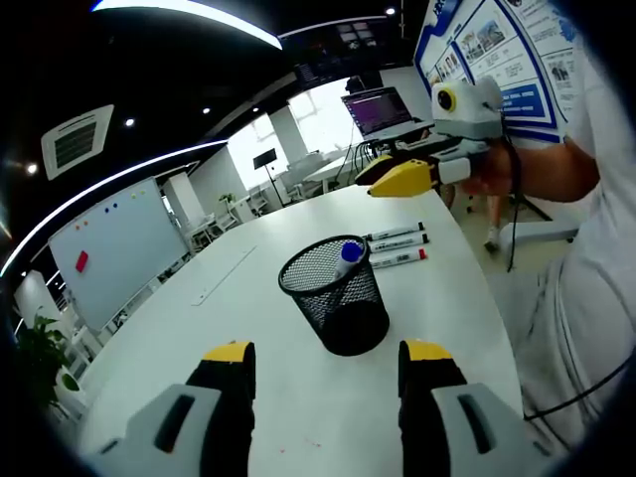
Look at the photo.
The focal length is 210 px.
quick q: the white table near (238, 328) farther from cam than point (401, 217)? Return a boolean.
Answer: False
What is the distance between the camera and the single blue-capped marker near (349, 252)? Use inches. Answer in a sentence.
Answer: The range from the camera to the single blue-capped marker near (349, 252) is 6.3 inches.
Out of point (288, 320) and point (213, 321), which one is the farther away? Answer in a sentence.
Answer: Seen from the camera, of point (288, 320) and point (213, 321) the further one is point (213, 321).
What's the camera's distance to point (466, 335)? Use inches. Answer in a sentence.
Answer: Point (466, 335) lies at roughly 6.0 inches from the camera.
